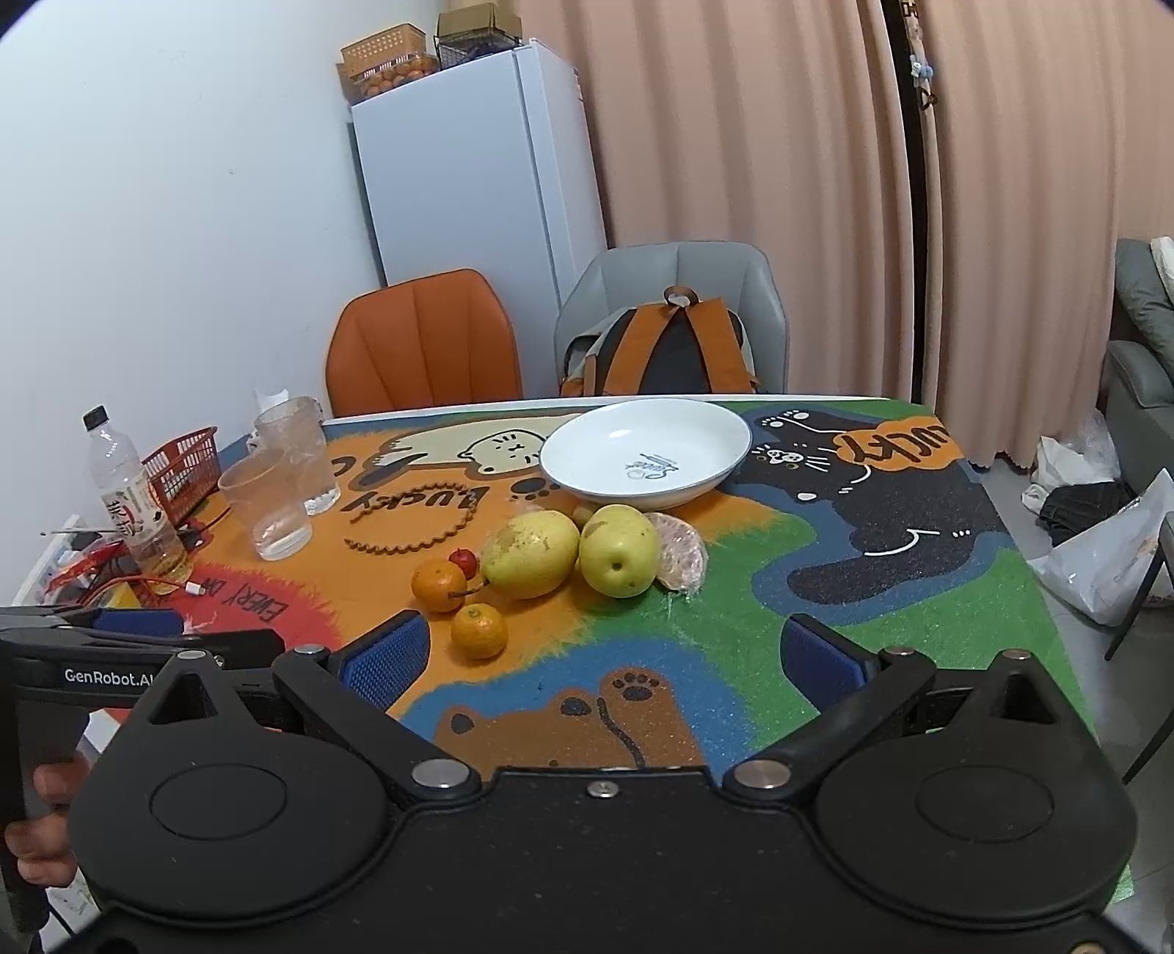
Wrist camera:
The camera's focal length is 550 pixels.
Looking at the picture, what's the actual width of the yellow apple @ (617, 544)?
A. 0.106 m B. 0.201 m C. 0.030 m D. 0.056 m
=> D
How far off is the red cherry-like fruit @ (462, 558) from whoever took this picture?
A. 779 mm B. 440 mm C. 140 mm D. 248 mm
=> B
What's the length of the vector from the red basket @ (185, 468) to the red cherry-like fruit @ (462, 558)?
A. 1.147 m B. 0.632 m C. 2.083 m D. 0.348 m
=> B
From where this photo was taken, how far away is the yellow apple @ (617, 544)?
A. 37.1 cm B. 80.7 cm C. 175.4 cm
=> A
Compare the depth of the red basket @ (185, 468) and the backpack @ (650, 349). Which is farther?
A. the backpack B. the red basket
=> A
